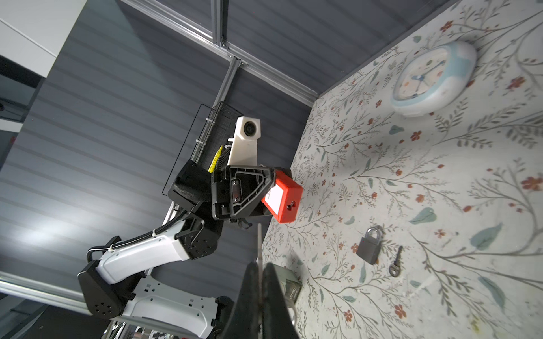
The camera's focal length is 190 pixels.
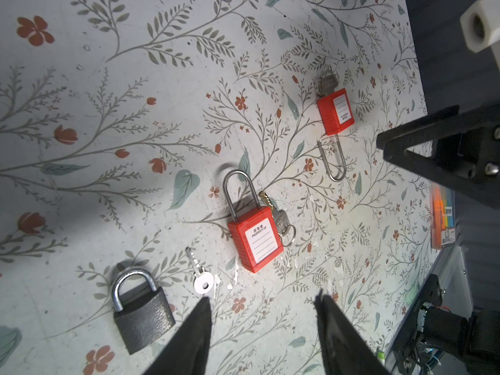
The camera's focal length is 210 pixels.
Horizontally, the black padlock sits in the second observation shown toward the left.
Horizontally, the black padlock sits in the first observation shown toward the right.
